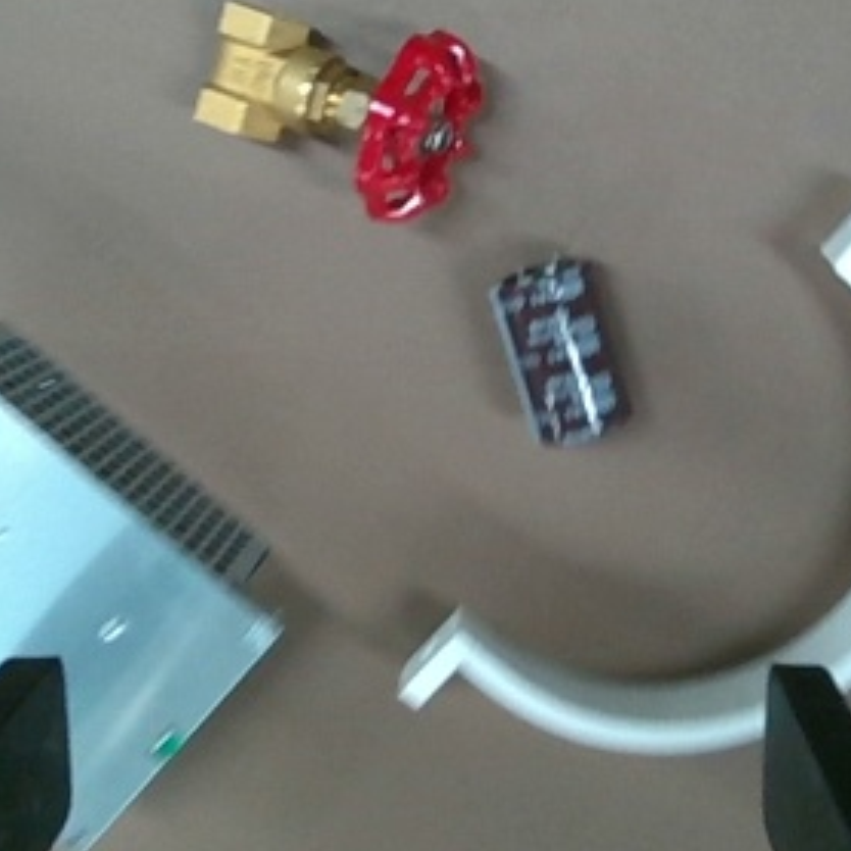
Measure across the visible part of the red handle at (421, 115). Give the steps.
True size ≈ 5.1 cm
Endpoints: (387, 219), (449, 34)
Apparent size = √((449 - 387)² + (219 - 34)²) = 195 px
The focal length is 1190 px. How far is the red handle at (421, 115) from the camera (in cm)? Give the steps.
Depth = focal length · true size / apparent size = 1190 · 5.1 / 195 = 31.1 cm
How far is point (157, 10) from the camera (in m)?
0.340
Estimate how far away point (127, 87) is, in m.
0.344
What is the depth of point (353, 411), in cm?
35.6
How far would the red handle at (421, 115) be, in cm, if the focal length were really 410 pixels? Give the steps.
Depth = focal length · true size / apparent size = 410 · 5.1 / 195 = 10.7 cm
